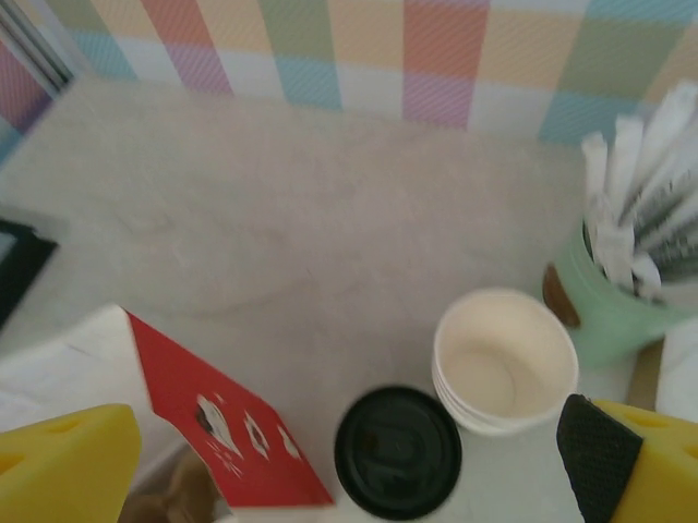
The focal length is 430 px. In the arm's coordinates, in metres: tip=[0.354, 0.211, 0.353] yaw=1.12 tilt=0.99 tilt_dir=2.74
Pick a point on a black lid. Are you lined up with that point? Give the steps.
Black lid: pixel (398, 452)
Spot straight below the gripper: (380, 483)
Error right in the picture ≈ 0.013 m
Error up in the picture ≈ 0.019 m
Picture right, in the arm's axes = (cos(yaw), sin(yaw)) = (cos(1.12), sin(1.12)) = (0.436, 0.900)
Picture up, in the arm's axes = (-sin(yaw), cos(yaw)) = (-0.900, 0.436)
Move = error right × picture right + error up × picture up = 0.013 × (0.436, 0.900) + 0.019 × (-0.900, 0.436) = (-0.011, 0.020) m
New position = tip + move = (0.354, 0.211) + (-0.011, 0.020) = (0.343, 0.231) m
Distance to move = √((-0.011)² + 0.020²) = 0.023 m
Lined up (within 0.02 m)? 0.023 ≥ 0.02, so no
